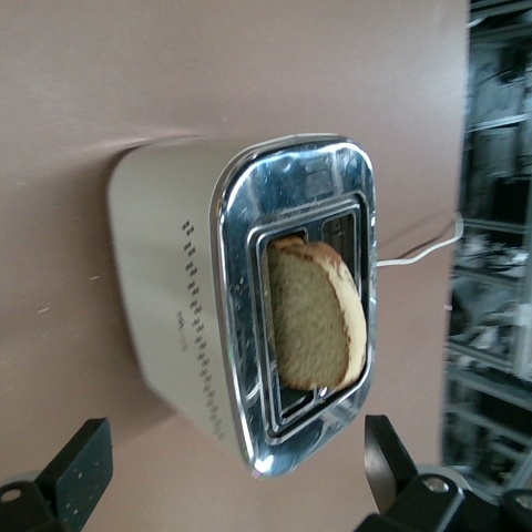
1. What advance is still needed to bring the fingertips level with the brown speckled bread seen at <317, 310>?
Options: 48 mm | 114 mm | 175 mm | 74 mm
114 mm
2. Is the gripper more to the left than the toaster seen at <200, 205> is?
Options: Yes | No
No
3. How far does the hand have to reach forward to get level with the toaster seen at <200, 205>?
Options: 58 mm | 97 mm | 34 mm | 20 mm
97 mm
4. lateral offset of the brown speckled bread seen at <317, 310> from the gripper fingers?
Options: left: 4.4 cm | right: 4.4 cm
right: 4.4 cm
